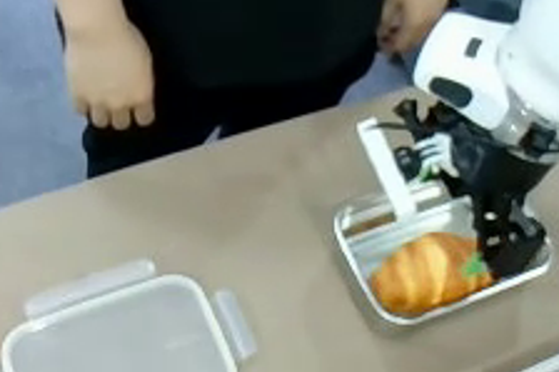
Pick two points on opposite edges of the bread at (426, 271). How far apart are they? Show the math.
Physical size ≈ 6.4 cm
Opposite edges: (412, 240), (442, 306)
Size in pixels = √((442 − 412)² + (306 − 240)²) = 72 px
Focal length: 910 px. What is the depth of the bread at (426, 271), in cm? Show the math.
Depth = focal length × physical size / size in pixels = 910 × 6.4 / 72 = 80.9 cm
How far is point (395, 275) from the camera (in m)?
0.793
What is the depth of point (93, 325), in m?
0.779
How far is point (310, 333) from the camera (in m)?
0.801
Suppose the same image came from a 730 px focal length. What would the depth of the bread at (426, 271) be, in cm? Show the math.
Depth = focal length × physical size / size in pixels = 730 × 6.4 / 72 = 64.9 cm
